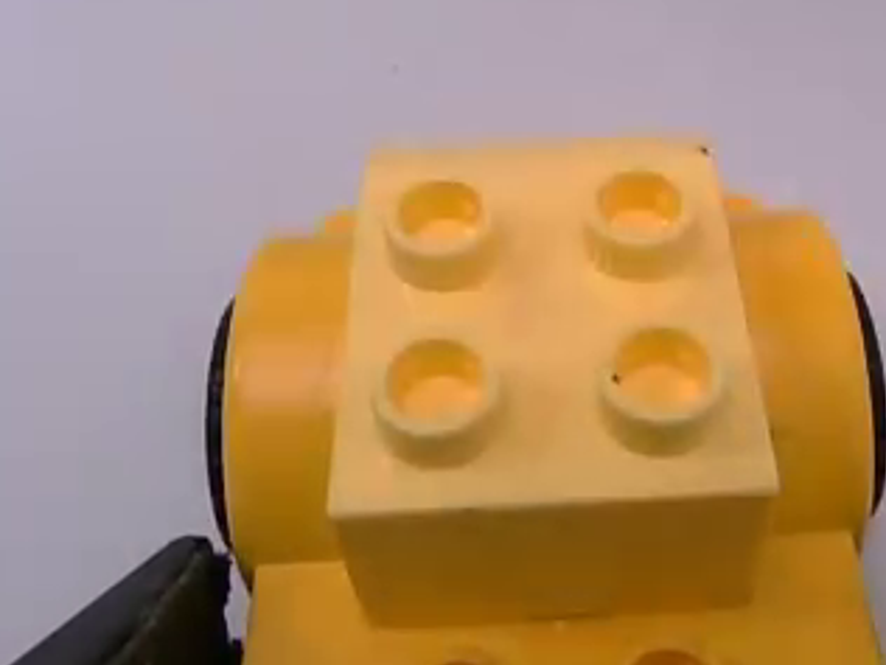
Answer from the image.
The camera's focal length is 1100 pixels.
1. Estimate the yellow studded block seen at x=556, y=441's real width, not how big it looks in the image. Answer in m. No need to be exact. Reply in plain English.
Side to side, the width of the yellow studded block seen at x=556, y=441 is about 0.03 m.
